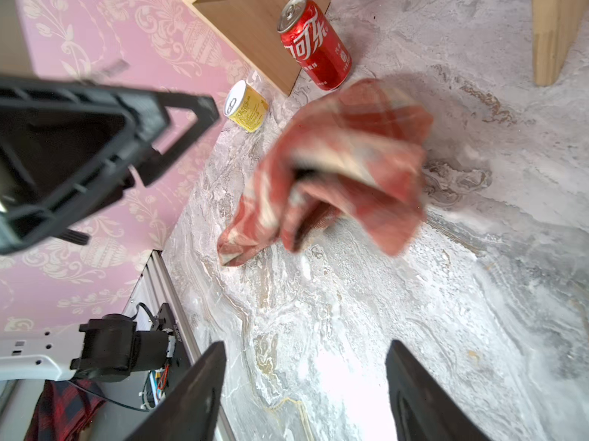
Would moving the gripper 9.4 inches in its pointing direction leave it still before the red cola can? Answer yes or no.
Yes
Say the move that gets the fingers lined up with the red cola can. [inches] Use a full sentence.
The gripper is lined up with the red cola can once it moves 0 inches right and 5 inches up.
how far the plaid cloth at 345,158 from gripper fingers
[inches] Use a full sentence.
From the fingertips, the distance to the plaid cloth at 345,158 comes to 5 inches.
